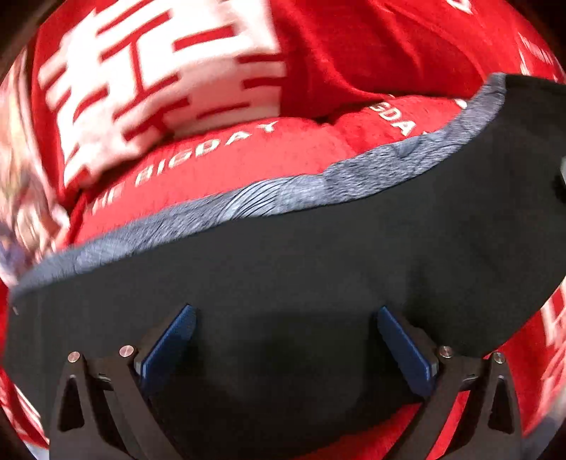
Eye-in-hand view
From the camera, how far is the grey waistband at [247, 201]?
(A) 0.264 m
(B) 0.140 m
B
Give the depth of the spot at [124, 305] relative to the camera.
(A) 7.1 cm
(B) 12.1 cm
B
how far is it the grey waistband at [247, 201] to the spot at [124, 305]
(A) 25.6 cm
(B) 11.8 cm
B
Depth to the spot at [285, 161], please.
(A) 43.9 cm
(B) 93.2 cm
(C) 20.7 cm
C
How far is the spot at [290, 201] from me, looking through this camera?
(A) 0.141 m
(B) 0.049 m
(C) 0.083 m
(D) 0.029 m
A
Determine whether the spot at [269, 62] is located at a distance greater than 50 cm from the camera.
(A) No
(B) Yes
A
